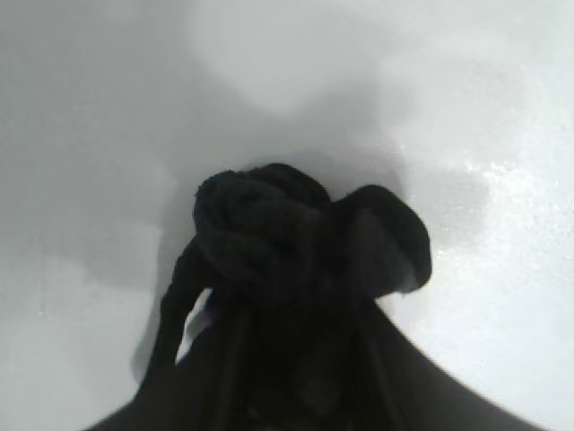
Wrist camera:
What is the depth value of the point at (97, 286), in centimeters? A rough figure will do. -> 16
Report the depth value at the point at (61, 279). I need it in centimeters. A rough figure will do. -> 16
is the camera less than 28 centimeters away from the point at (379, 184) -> yes
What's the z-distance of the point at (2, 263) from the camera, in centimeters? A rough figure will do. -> 16
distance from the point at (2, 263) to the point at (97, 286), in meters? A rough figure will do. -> 0.03
